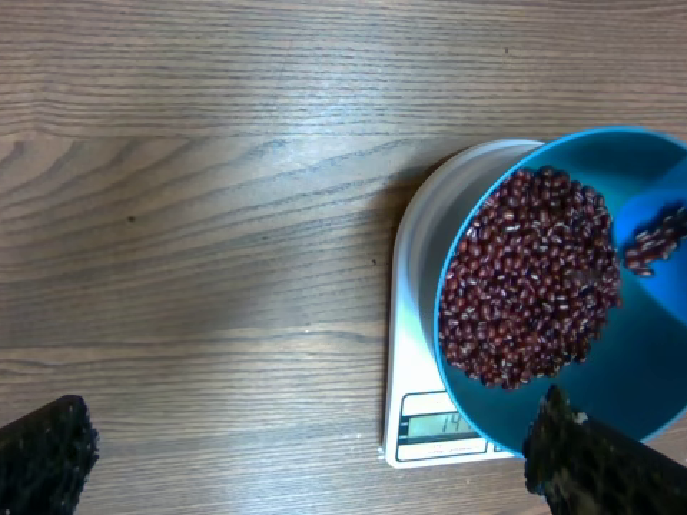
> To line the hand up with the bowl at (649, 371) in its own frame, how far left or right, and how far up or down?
7.4 inches to the right, 4.0 inches down
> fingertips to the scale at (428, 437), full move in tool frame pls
2.9 inches to the right, 7.0 inches down, 6.3 inches forward
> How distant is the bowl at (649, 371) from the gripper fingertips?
10.0 inches
